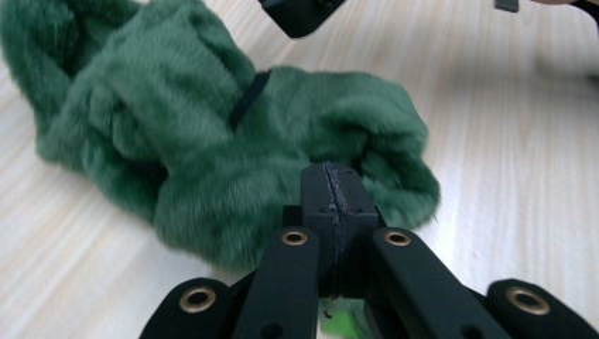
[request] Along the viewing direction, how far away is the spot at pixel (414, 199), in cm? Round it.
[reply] Looks like 14cm.
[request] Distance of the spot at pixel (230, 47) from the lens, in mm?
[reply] About 180mm.
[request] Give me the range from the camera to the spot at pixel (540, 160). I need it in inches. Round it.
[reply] About 8in from the camera.
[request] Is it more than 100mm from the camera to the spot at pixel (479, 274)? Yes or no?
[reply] Yes.
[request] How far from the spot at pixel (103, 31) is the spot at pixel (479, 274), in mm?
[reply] Approximately 272mm.
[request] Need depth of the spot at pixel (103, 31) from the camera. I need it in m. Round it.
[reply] It's about 0.20m away.
